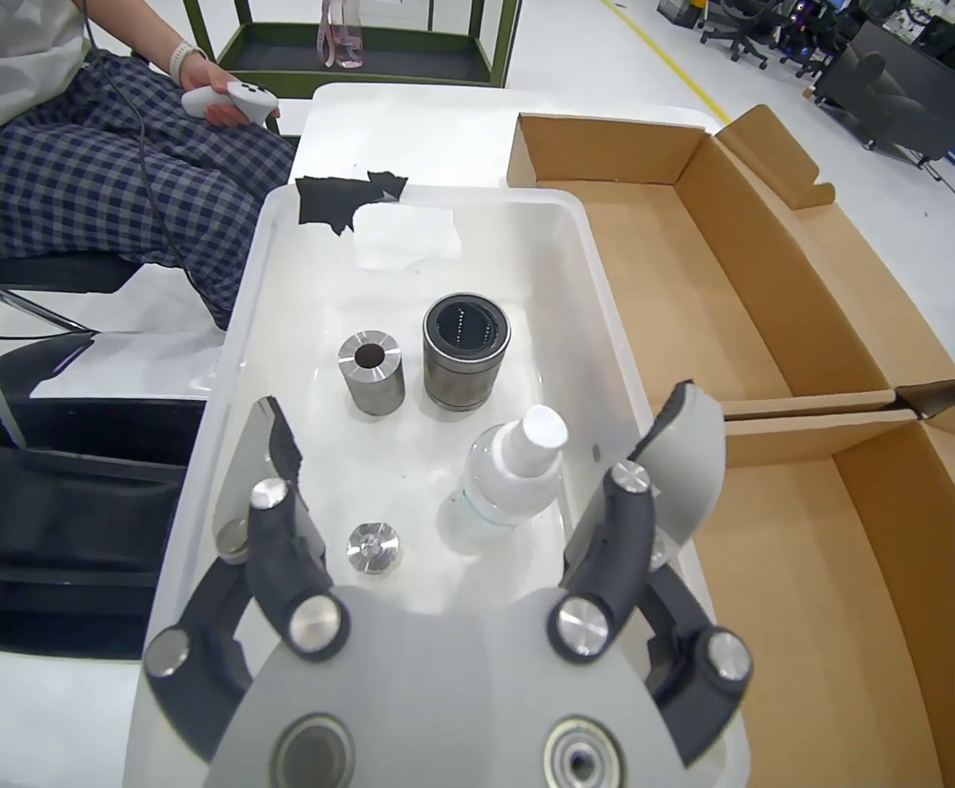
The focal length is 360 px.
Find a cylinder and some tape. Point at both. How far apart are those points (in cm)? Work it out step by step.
Cylinder: pixel (369, 374), depth ≈ 21.3 cm
Tape: pixel (342, 202), depth ≈ 22.2 cm
Gap in the image plane ≈ 11.1 cm
Depth gap = 22.2 - 21.3 = 0.9 cm
Straight-line distance = √(gap in the image plane² + depth gap²) = √(11.1² + 0.9²) = 11.1 cm
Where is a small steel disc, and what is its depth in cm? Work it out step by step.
Pixel: (372, 546)
Edges: (374, 522), (374, 576)
Span in the image = 576 - 522 = 54 px
Physical span ≈ 2.6 cm
Depth = focal length · physical span / span in the image = 360 · 2.6 / 54 = 17.3 cm
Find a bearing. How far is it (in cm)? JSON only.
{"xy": [465, 359], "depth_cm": 19.8}
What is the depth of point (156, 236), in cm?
44.6
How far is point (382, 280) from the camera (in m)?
0.280
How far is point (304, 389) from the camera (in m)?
0.260
